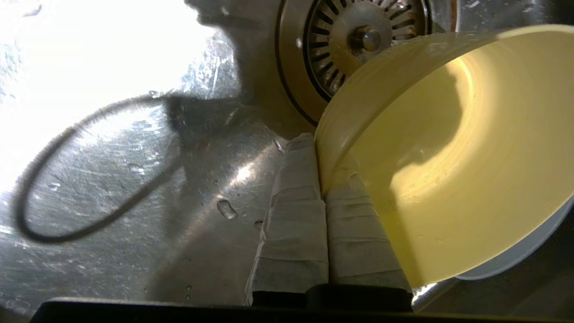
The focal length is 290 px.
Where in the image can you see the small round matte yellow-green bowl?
(452, 157)

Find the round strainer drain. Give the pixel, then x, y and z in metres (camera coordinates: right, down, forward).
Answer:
[358,40], at (0.044, -0.076, 0.178)

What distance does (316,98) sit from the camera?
7.65 inches

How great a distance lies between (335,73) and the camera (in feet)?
0.602

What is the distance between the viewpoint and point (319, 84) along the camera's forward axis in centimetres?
18.7

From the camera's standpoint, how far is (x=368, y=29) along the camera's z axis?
180 mm
